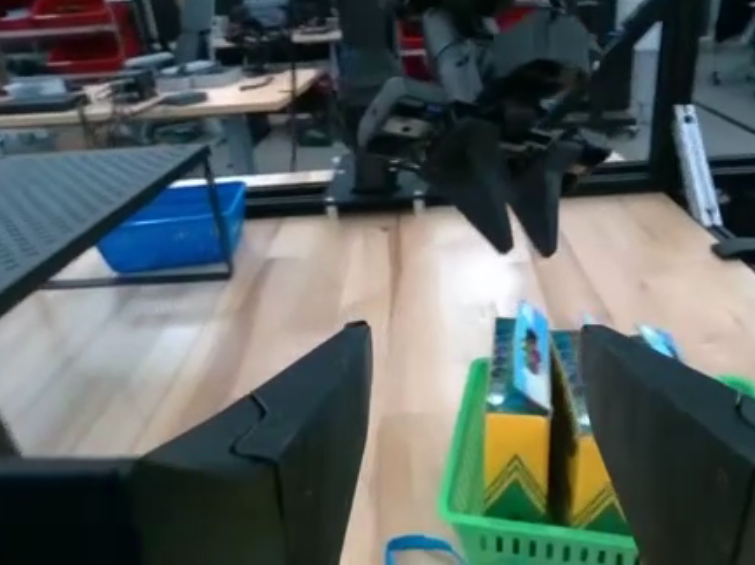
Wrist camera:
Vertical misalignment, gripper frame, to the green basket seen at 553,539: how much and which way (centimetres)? Down by 12.6cm
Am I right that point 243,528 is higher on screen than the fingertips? No
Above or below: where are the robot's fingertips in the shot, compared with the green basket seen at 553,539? Above
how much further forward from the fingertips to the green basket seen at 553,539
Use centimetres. 7.5cm
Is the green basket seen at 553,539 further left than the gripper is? No
